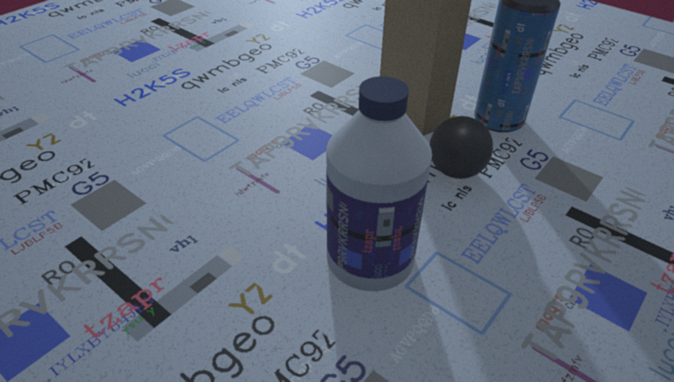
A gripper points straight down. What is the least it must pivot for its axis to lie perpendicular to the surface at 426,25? 90 degrees
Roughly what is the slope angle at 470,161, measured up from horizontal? 78 degrees
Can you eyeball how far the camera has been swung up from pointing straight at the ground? 48 degrees
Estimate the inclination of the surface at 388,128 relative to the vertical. 36 degrees
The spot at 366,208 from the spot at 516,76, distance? 10 inches
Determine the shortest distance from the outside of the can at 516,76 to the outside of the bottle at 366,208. 7 inches
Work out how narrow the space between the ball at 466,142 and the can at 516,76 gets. 2 inches
